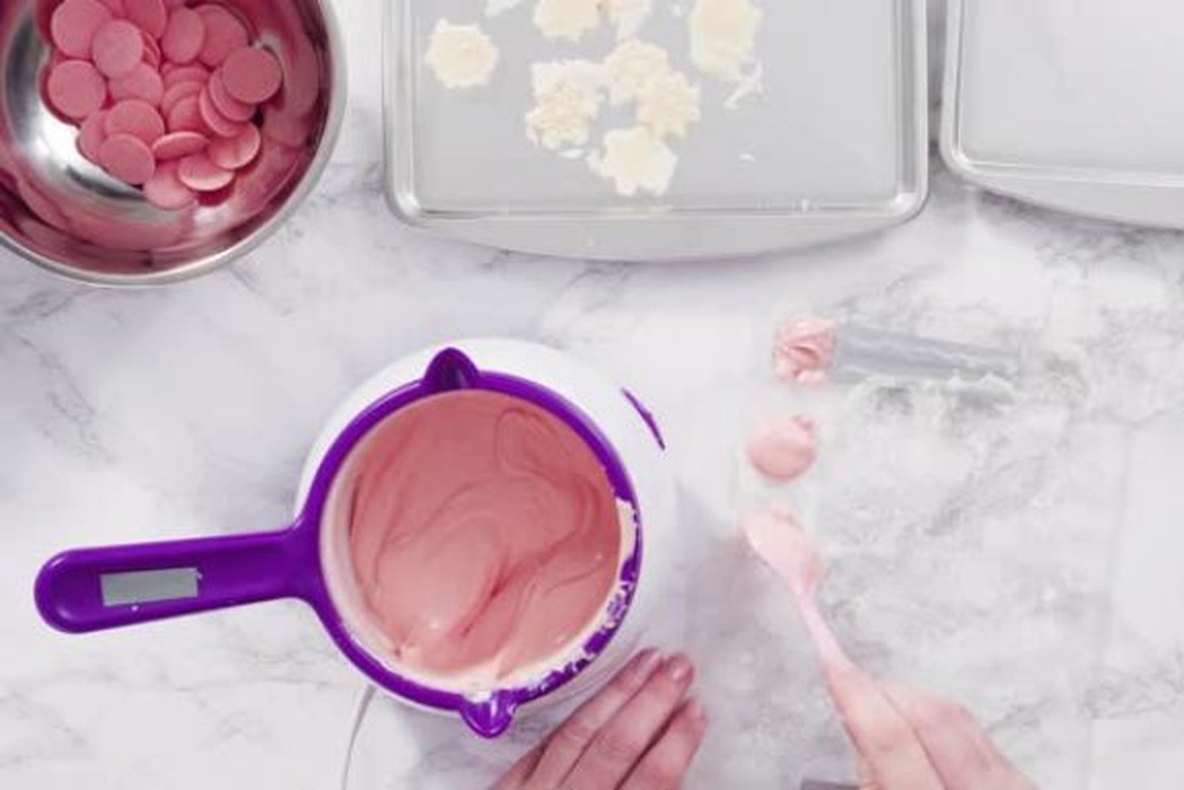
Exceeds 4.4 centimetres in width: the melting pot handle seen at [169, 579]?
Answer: no
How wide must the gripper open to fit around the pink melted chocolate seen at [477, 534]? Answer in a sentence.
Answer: To fit around the pink melted chocolate seen at [477, 534], the fingers should spread 11.9 centimetres.
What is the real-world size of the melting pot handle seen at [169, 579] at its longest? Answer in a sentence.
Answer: The estimated length of the melting pot handle seen at [169, 579] is 11.3 centimetres.
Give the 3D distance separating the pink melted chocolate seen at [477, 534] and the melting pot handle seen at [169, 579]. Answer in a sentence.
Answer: The distance separating the pink melted chocolate seen at [477, 534] and the melting pot handle seen at [169, 579] is roughly 14.8 centimetres.
